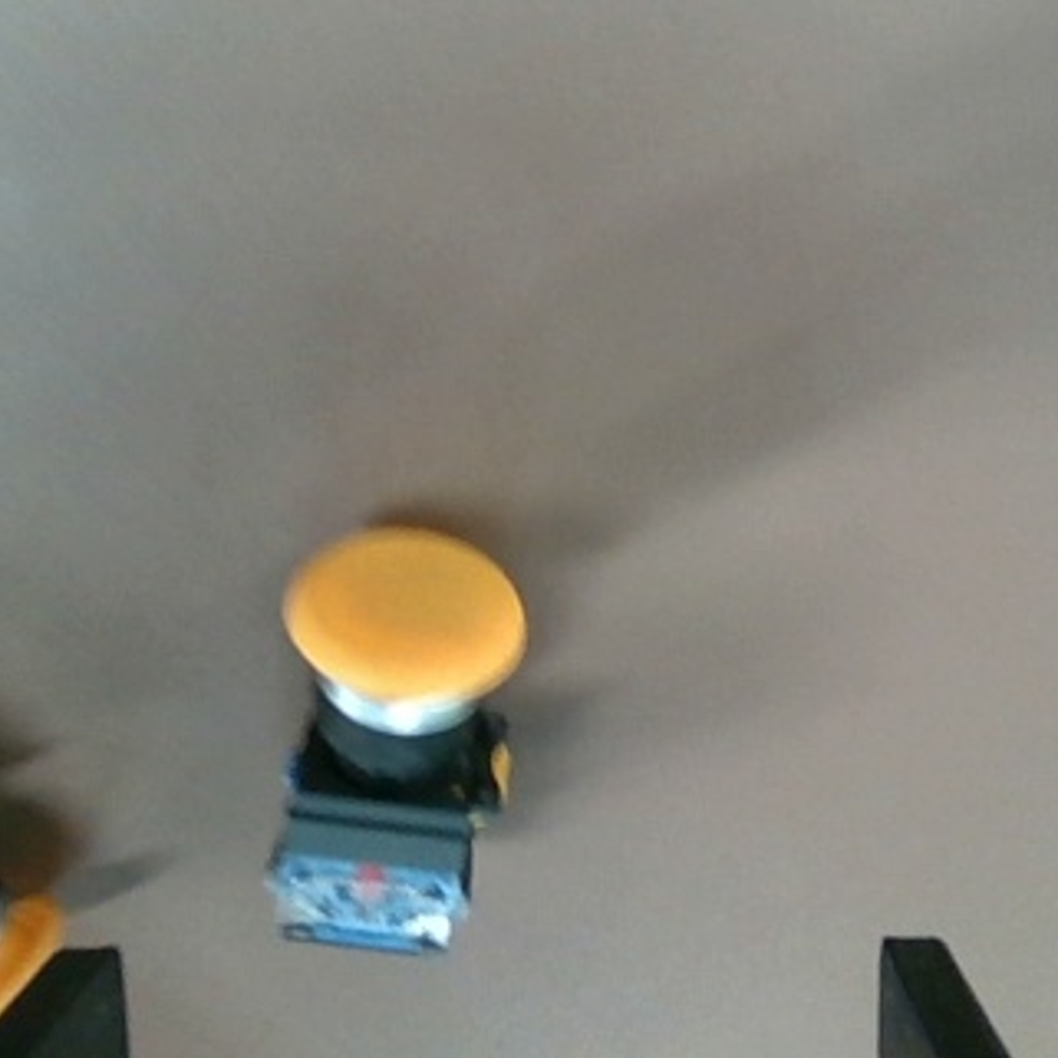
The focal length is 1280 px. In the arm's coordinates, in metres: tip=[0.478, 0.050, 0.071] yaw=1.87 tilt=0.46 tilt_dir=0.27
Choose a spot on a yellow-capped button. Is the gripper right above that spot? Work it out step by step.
Yellow-capped button: pixel (400, 614)
Where the gripper would land: (536, 598)
Gap right in the picture ~ -0.020 m
Gap up in the picture ~ 0.013 m
Picture right, in the arm's axes = (cos(yaw), sin(yaw)) = (cos(1.87), sin(1.87)) = (-0.295, 0.956)
Picture up, in the arm's axes = (-sin(yaw), cos(yaw)) = (-0.956, -0.295)
Move = gap right * picture right + gap up * picture up = -0.020 * (-0.295, 0.956) + 0.013 * (-0.956, -0.295) = (-0.007, -0.023) m
Target = tip + move = (0.478, 0.050) + (-0.007, -0.023) = (0.471, 0.027) m
Length of the move = sqrt((-0.007)**2 + (-0.023)**2) = 0.024 m
Lined up (within 0.02 m)? 0.024 >= 0.02, so no
